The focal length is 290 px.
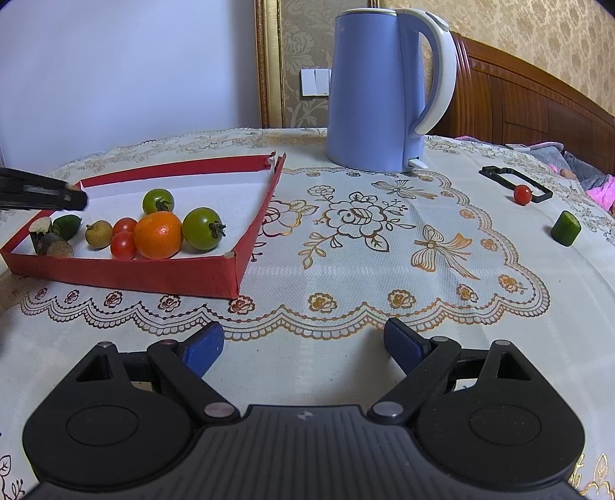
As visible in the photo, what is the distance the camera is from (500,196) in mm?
318

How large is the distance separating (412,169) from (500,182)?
0.492 ft

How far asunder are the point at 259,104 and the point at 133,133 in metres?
0.47

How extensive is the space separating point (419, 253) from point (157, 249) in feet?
0.69

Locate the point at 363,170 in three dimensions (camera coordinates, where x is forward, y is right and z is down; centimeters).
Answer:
(37.2, 7.8, -11.7)

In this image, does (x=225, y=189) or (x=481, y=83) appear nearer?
(x=225, y=189)

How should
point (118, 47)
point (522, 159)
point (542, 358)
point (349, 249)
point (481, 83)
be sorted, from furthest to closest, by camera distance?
point (481, 83) → point (118, 47) → point (522, 159) → point (349, 249) → point (542, 358)

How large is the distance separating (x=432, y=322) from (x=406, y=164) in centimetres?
26.5

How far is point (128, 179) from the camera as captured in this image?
0.33 metres

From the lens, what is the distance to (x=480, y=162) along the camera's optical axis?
435 mm

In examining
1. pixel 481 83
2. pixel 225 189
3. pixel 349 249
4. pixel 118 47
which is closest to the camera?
pixel 349 249

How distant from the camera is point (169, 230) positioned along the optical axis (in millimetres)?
209

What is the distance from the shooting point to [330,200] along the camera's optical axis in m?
0.30

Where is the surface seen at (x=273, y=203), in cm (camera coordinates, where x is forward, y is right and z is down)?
(29.7, -3.3, -5.6)

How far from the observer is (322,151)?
446mm

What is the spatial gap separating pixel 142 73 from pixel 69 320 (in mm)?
945

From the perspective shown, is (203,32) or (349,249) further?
(203,32)

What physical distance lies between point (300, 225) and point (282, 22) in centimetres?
77.5

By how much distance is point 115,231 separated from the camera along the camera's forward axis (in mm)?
227

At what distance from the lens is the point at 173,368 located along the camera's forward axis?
0.07m

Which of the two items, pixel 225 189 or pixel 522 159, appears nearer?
pixel 225 189

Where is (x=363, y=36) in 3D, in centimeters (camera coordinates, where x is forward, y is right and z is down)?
(27.7, 7.3, -27.6)

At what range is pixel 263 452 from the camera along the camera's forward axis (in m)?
0.04
